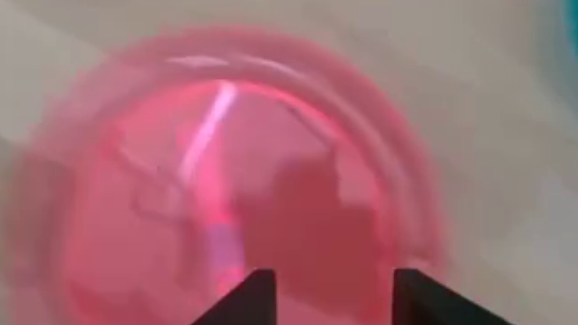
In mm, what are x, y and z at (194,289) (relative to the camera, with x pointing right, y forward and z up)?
(-34, 207, -46)

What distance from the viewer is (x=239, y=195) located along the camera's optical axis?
207mm

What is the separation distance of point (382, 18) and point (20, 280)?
16.1 centimetres

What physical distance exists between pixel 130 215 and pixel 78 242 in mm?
22

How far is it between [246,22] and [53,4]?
0.071 meters

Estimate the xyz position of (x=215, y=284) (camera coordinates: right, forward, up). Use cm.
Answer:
(-2.6, 20.7, -4.4)

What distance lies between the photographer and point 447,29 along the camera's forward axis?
209mm

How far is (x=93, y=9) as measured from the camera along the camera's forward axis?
8.38 inches

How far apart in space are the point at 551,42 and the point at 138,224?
159mm

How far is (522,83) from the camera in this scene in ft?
0.681

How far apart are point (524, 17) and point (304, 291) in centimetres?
12.3

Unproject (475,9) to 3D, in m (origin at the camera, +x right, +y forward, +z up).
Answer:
(0.065, 0.209, 0.053)

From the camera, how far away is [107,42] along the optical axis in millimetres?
212

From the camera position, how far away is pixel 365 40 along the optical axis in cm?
20.9

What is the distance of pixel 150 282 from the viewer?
0.207 m

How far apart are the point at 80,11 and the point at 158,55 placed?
33 mm

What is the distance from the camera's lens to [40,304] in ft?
0.684

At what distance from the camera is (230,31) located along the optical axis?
21.1 centimetres
